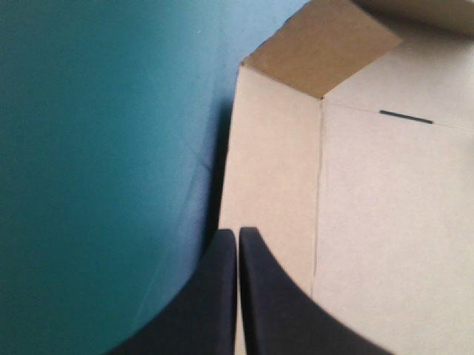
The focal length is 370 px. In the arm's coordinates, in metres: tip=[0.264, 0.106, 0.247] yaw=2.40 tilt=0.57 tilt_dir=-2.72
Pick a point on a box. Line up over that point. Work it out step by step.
Box: at (349, 168)
Spot straight below the gripper: (182, 234)
Offset right in the image ≈ 0.150 m
Offset up in the image ≈ 0.053 m
Image right, in the arm's axes = (cos(yaw), sin(yaw)) = (cos(2.40), sin(2.40)) = (-0.737, 0.675)
Image up, in the arm's axes = (-sin(yaw), cos(yaw)) = (-0.675, -0.737)
Move = offset right * image right + offset up * image up = 0.150 * (-0.737, 0.675) + 0.053 * (-0.675, -0.737) = (-0.146, 0.062) m
New position = tip + move = (0.264, 0.106) + (-0.146, 0.062) = (0.118, 0.168) m
Distance to move = sqrt((-0.146)^2 + 0.062^2) = 0.159 m
Lined up to begin with (within 0.02 m)? 0.159 >= 0.02, so no
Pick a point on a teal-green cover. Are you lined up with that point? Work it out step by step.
Teal-green cover: at (117, 88)
Spot straight below the gripper: (182, 234)
Offset right in the image ≈ -0.051 m
Offset up in the image ≈ 0.116 m
Image right, in the arm's axes = (cos(yaw), sin(yaw)) = (cos(2.40), sin(2.40)) = (-0.737, 0.675)
Image up, in the arm's axes = (-sin(yaw), cos(yaw)) = (-0.675, -0.737)
Move = offset right * image right + offset up * image up = -0.051 * (-0.737, 0.675) + 0.116 * (-0.675, -0.737) = (-0.041, -0.120) m
New position = tip + move = (0.264, 0.106) + (-0.041, -0.120) = (0.223, -0.014) m
Distance to move = sqrt((-0.041)^2 + (-0.120)^2) = 0.127 m
Lined up (within 0.02 m)? 0.127 >= 0.02, so no
